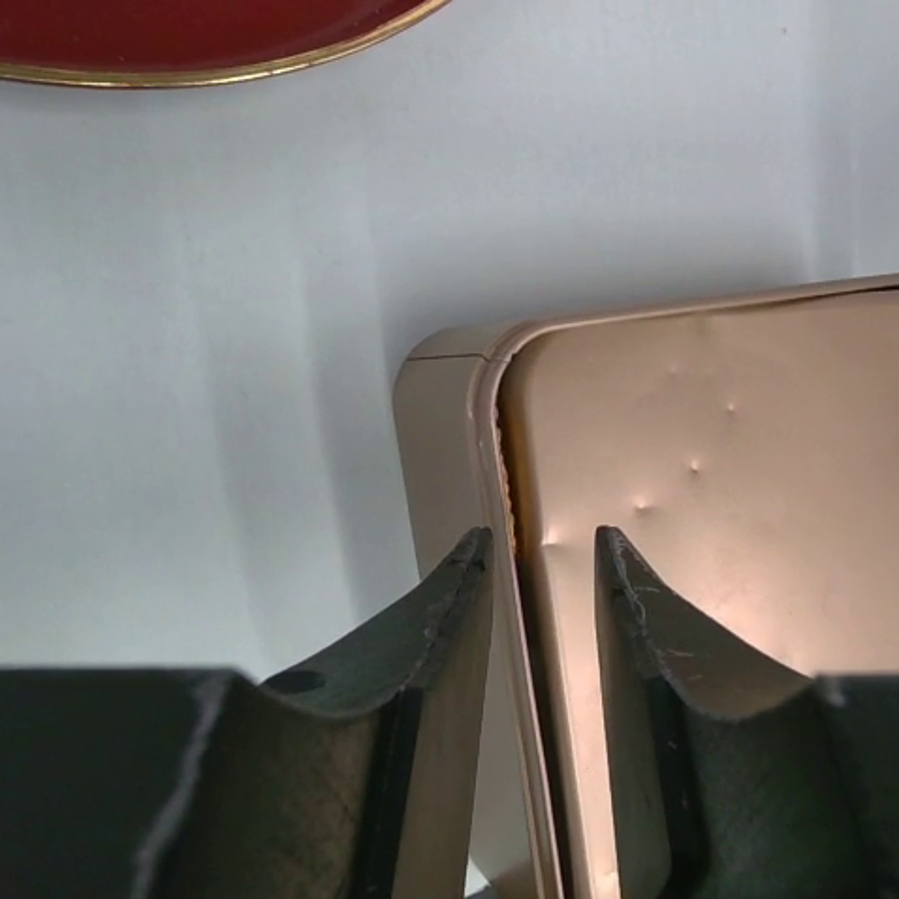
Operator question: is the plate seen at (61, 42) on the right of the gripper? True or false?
False
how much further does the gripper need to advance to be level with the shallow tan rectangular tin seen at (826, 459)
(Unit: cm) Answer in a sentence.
Looking down the gripper's axis, the fingertips are behind the shallow tan rectangular tin seen at (826, 459) by 5 centimetres.
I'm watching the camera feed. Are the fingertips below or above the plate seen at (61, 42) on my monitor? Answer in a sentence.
In the image, the fingertips are below the plate seen at (61, 42).
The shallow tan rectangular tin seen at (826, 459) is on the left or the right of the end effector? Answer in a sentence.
To reach the shallow tan rectangular tin seen at (826, 459), the hand has to go right.
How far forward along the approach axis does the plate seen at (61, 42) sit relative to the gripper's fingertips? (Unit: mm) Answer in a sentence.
Measured along the approach axis, the fingertips are short of the plate seen at (61, 42) by 90 millimetres.
